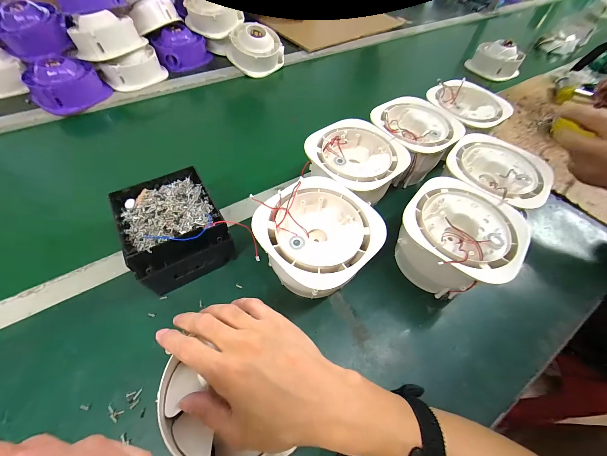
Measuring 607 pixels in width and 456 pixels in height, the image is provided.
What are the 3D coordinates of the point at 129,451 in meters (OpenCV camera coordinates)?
(-0.084, 0.107, 0.124)

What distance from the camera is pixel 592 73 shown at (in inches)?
35.22

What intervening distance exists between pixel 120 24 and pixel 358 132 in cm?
59.3

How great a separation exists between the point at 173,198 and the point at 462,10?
1.780m

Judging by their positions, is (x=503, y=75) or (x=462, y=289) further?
(x=503, y=75)

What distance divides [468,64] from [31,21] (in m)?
1.207

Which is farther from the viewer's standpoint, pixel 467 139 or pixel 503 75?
pixel 503 75

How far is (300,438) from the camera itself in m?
0.176

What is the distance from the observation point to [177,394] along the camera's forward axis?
219 millimetres

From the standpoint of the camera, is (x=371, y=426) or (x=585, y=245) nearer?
(x=371, y=426)

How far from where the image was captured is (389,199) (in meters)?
0.480

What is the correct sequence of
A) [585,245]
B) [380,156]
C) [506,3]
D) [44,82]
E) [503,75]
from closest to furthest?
[380,156]
[585,245]
[44,82]
[503,75]
[506,3]

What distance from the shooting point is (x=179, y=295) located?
346mm

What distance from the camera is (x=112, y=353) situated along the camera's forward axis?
0.303m

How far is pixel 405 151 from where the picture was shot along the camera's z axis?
398 mm

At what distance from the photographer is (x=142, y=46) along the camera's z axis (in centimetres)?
60.7

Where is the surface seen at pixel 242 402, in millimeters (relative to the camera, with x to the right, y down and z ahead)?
(-43, 121, 178)

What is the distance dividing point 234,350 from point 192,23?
2.807ft

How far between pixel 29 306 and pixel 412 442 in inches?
17.71

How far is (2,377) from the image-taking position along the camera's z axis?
285 mm

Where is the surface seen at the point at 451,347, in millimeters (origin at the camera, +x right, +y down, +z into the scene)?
(201, 162, 349)

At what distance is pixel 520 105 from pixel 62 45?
117.4 cm

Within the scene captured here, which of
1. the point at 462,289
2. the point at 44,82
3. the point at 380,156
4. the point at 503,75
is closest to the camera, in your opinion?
the point at 462,289
